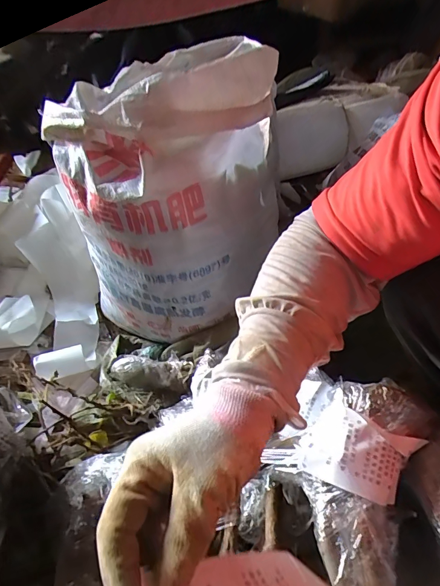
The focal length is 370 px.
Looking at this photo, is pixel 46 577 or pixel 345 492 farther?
pixel 46 577

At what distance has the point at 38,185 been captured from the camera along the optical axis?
744mm

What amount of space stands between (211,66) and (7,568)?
600 mm

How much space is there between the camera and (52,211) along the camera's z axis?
0.705 m

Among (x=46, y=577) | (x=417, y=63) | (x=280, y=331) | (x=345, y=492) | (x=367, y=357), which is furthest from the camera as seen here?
(x=417, y=63)

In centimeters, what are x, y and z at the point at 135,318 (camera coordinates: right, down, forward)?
(-13.2, 4.0, 57.8)

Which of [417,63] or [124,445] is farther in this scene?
[417,63]

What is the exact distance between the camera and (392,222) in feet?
0.902

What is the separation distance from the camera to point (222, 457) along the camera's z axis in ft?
0.688

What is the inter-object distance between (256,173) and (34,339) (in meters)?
0.493

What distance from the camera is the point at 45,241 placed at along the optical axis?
28.06 inches

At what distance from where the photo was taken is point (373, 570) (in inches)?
11.82

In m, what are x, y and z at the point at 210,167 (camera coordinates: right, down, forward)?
(-0.011, -0.142, 0.420)

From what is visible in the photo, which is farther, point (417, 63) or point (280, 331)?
point (417, 63)

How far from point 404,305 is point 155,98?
31.2 centimetres

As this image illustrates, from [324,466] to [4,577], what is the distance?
397 mm

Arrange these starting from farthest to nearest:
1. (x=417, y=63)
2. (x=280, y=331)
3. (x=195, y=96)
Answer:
(x=417, y=63)
(x=195, y=96)
(x=280, y=331)

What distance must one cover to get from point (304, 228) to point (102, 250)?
286 millimetres

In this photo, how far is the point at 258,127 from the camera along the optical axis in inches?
18.36

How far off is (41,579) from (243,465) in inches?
14.34

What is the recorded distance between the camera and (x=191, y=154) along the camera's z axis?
0.408m

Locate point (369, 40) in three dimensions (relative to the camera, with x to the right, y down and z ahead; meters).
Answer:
(0.525, -0.887, 1.303)

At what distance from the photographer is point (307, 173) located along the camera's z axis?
3.561 ft
